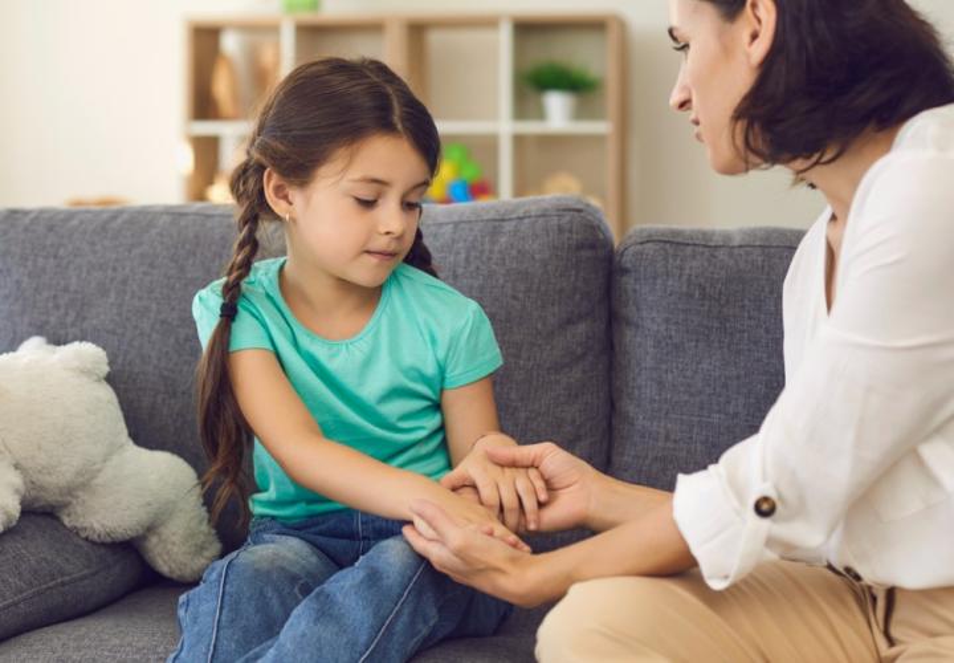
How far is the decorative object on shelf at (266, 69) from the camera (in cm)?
497.7
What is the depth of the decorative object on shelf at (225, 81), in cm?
494.1
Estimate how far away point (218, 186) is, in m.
4.934
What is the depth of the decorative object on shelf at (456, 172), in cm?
479.7
